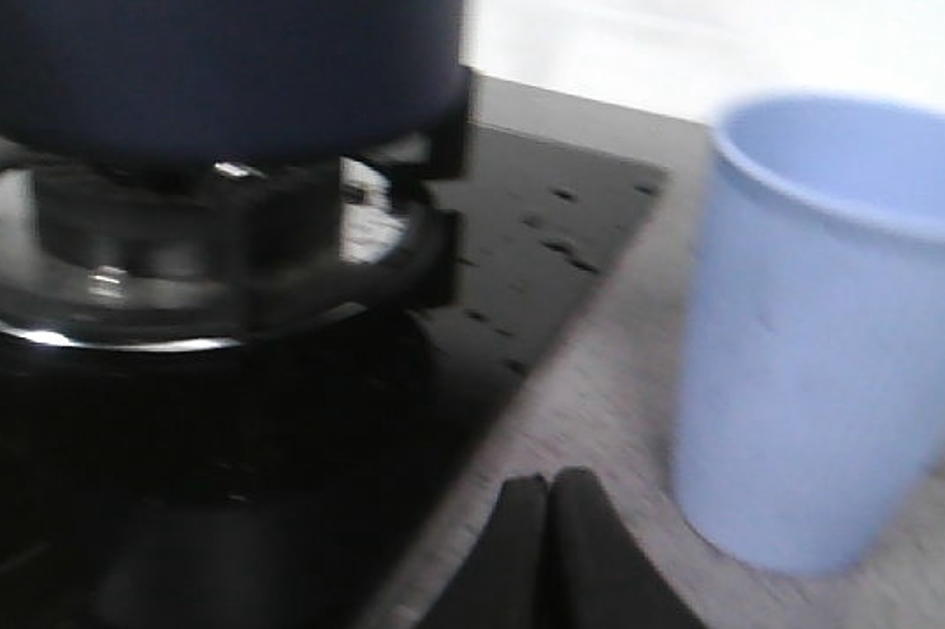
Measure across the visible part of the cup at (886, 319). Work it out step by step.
True size ~ 11.5 cm
Edge pixels: (851, 564), (918, 108)
Size in the image = sqrt((918 - 851)**2 + (564 - 108)**2) = 461 px
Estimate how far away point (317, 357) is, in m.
0.265
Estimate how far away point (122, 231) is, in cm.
27.1
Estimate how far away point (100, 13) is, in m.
0.206
